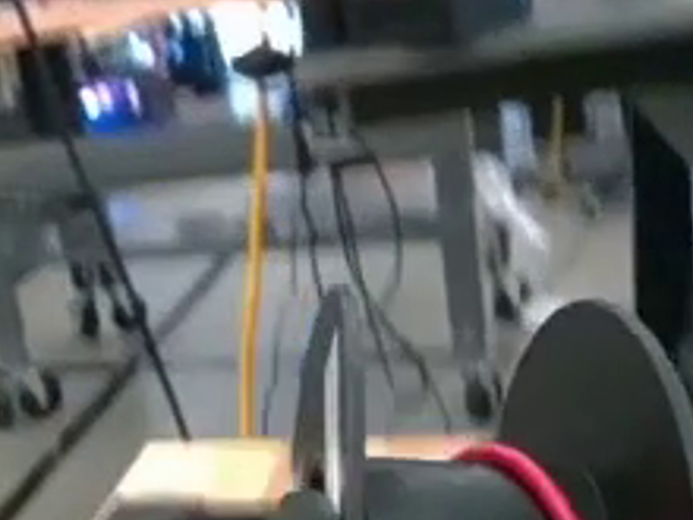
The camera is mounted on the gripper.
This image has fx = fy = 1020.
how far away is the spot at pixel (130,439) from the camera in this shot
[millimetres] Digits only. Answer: 2384
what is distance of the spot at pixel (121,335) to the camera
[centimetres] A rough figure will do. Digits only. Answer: 302
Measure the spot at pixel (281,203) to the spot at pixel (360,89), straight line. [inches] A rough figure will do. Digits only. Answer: 60
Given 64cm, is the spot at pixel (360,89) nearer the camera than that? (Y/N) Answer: N.
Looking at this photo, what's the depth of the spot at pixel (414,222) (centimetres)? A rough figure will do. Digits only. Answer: 221
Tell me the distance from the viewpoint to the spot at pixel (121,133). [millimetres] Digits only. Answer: 2301
